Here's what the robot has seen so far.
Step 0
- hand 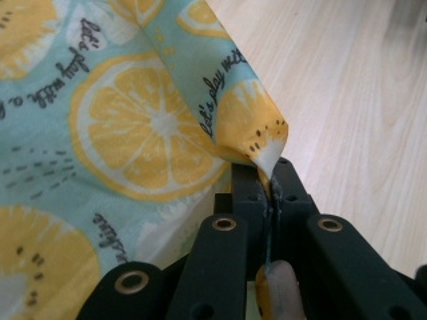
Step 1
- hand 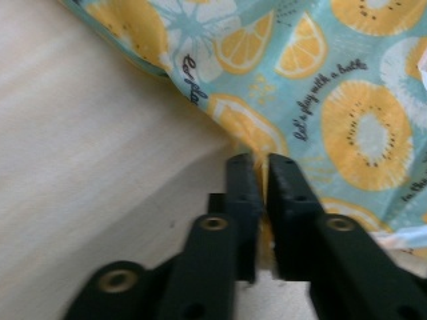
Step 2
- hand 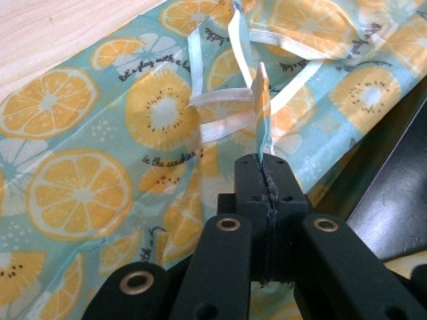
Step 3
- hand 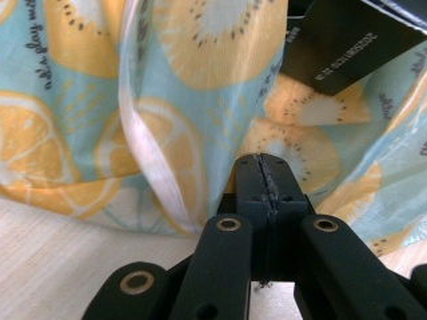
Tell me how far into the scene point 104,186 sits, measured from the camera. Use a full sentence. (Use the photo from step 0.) Point 104,186 appears at a camera distance of 10 cm.
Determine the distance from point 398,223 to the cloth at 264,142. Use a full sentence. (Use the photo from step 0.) The distance separating point 398,223 and the cloth at 264,142 is roughly 10 cm.
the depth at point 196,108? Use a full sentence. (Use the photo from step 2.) Point 196,108 has a depth from the camera of 17 cm.
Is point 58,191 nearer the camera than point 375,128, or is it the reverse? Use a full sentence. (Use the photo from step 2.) Measured from the camera, the closer of point 58,191 and point 375,128 is point 58,191.
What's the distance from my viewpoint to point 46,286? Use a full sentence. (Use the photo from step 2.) The distance from the camera to point 46,286 is 13 cm.
